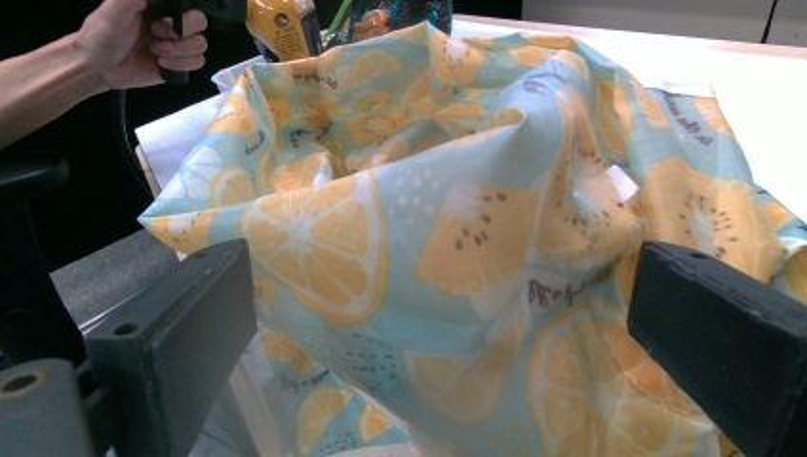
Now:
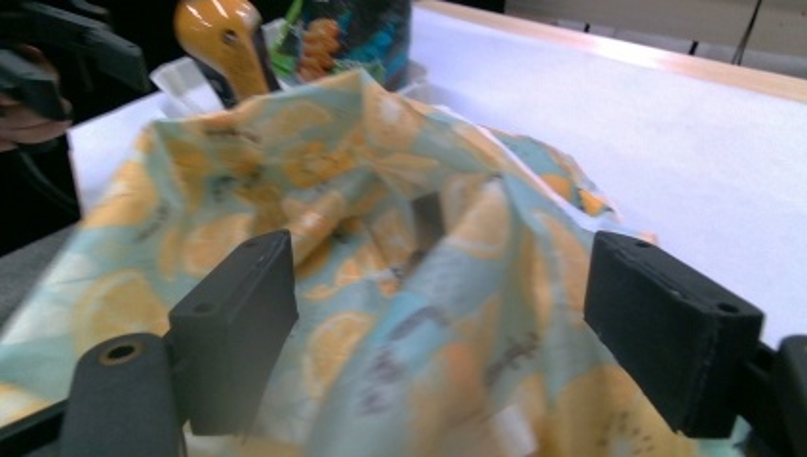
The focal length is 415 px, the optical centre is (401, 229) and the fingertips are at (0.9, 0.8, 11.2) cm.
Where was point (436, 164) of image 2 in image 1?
[493, 99]
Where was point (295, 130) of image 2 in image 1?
[368, 77]
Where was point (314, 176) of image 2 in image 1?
[374, 135]
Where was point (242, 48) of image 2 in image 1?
[292, 31]
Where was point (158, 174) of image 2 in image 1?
[255, 108]
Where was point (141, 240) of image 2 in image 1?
[248, 151]
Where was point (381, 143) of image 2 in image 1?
[446, 80]
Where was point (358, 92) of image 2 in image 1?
[424, 41]
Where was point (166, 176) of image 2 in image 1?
[261, 111]
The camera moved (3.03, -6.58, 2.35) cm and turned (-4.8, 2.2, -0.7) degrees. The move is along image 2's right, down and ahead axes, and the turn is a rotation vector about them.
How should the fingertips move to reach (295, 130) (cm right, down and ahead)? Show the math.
Same point in image 1: (368, 77)
Lens distortion: small
With the camera's turn undone = (368, 77) rotated by (4.8, -2.2, 0.7) degrees = (353, 35)
Shift in y = 35 − 130 = -95 px
Pixels from centre = 35 − 229 = -194 px
Depth = (focal length × move down − pixels from centre × move ahead) ÷ shift = (415 × (-6.58) − (-194) × 2.35) ÷ (-95) = (-2730.7 − (-455.9)) ÷ (-95) = -2274.8 ÷ (-95) = 23.9 cm
Right of the camera = (x − centre x) × depth ÷ focal length = (295 − 401) × 23.9 ÷ 415 = -6.1 cm
Down from the camera = (y − centre y) × depth ÷ focal length = (130 − 229) × 23.9 ÷ 415 = -5.7 cm
From the fingertips = (right, down, depth) − fingertips = (-6.1, -5.7, 23.9) − (0.9, 0.8, 11.2) = (-7.0, -6.5, 12.7) cm
Between the fingers? no
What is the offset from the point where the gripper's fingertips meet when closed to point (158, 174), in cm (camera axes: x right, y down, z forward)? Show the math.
Same point in image 1: (255, 108)
Lens distortion: small
With the camera's turn undone = (255, 108) rotated by (4.8, -2.2, 0.7) degrees = (234, 65)
Shift in y = 65 − 174 = -109 px
Pixels from centre = 65 − 229 = -164 px
Depth = (focal length × move down − pixels from centre × move ahead) ÷ shift = (415 × (-6.58) − (-164) × 2.35) ÷ (-109) = (-2730.7 − (-385.4)) ÷ (-109) = -2345.3 ÷ (-109) = 21.5 cm
Right of the camera = (x − centre x) × depth ÷ focal length = (158 − 401) × 21.5 ÷ 415 = -12.6 cm
Down from the camera = (y − centre y) × depth ÷ focal length = (174 − 229) × 21.5 ÷ 415 = -2.8 cm
From the fingertips = (right, down, depth) − fingertips = (-12.6, -2.8, 21.5) − (0.9, 0.8, 11.2) = (-13.5, -3.6, 10.3) cm
Between the fingers? no
